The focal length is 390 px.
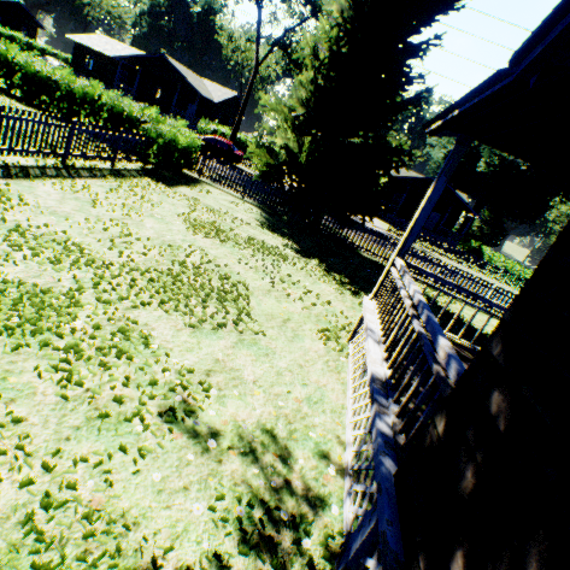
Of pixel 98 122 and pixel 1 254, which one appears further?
pixel 98 122

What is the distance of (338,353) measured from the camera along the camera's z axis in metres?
7.60

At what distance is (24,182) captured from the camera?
854 centimetres

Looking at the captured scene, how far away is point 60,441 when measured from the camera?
3408mm

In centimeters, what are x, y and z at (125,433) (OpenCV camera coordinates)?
(-159, 147, 380)

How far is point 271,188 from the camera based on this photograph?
1880 cm

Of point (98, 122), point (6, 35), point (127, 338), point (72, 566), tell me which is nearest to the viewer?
point (72, 566)

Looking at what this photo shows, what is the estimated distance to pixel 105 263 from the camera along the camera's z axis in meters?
6.68

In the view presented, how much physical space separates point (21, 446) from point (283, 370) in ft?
12.2

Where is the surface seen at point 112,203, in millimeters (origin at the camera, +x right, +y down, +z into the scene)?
(-4603, -2194, 9913)

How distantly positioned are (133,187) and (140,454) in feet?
33.8

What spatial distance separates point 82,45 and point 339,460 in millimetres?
58842

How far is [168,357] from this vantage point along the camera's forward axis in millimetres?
5157

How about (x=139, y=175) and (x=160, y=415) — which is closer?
(x=160, y=415)

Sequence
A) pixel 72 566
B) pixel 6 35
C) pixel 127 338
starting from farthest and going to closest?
1. pixel 6 35
2. pixel 127 338
3. pixel 72 566

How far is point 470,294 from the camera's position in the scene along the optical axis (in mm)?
7603

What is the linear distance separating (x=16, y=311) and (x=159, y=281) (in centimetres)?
262

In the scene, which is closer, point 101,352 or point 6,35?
point 101,352

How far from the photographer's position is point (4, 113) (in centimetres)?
851

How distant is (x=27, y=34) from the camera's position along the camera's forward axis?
5780 cm

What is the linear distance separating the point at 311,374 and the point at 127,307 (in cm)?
313

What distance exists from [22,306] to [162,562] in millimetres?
3508

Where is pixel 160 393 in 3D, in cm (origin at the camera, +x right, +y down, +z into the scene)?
(-144, 125, 443)
